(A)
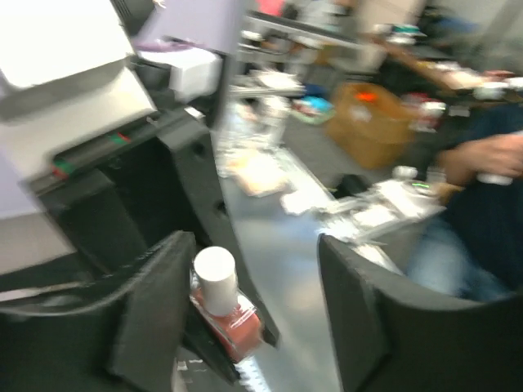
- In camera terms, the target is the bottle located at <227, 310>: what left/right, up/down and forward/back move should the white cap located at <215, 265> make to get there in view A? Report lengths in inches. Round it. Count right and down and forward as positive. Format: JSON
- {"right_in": 0, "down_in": 1, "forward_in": 0}
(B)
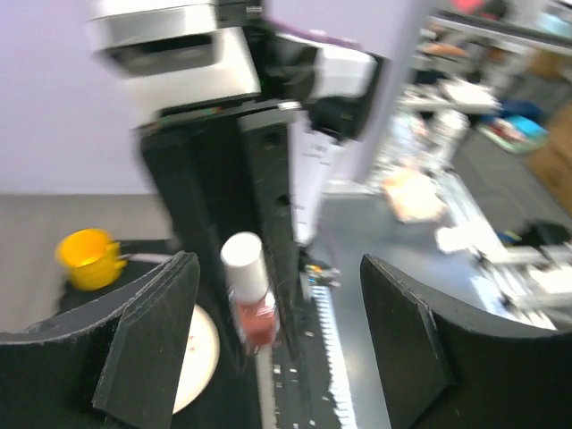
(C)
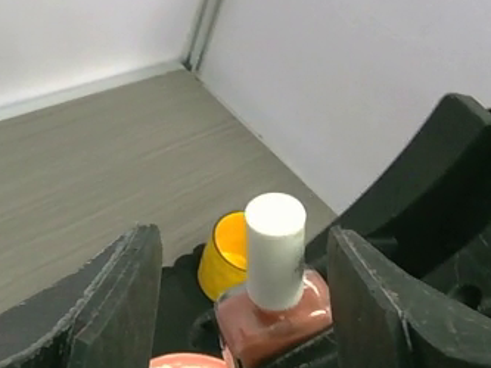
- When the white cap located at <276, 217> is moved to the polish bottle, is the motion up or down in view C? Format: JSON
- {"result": "down"}
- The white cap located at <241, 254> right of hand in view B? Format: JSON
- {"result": false}
